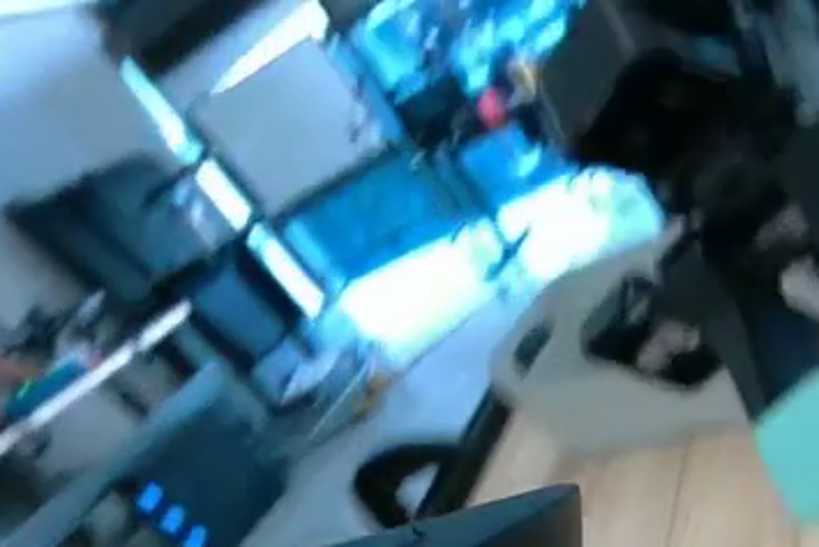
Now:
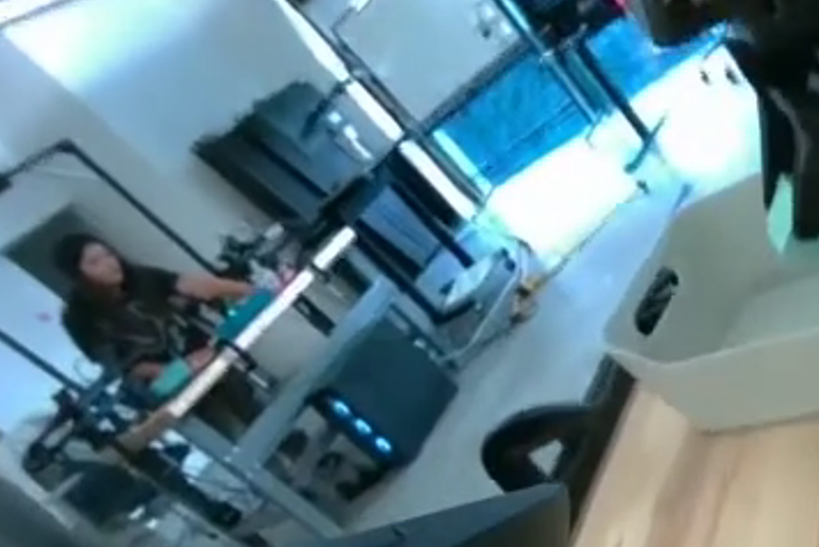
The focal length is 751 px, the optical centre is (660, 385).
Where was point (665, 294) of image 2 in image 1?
[544, 333]
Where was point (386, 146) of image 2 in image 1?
[230, 232]
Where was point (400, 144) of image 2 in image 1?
[246, 231]
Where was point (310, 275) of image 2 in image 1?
[128, 353]
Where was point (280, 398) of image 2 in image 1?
[70, 487]
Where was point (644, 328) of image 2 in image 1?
[526, 362]
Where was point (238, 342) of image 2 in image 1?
[30, 420]
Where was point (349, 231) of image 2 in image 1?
[181, 312]
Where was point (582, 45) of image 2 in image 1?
[454, 155]
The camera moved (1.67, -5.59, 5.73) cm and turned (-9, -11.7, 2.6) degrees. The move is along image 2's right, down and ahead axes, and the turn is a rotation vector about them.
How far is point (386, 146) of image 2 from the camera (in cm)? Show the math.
In image 1: (230, 232)
Lens distortion: small
Without the rotation = (230, 232) rotated by (9, 11.7, -2.6) degrees = (393, 140)
Disparity in x = 393 − 386 = 7 px, too small to triangulate
Estimated depth ≈ 410.6 cm
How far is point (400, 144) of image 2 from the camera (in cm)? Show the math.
In image 1: (246, 231)
Lens distortion: small
Without the rotation = (246, 231) rotated by (9, 11.7, -2.6) degrees = (407, 137)
Disparity in x = 407 − 400 = 7 px, too small to triangulate
Estimated depth ≈ 423.5 cm
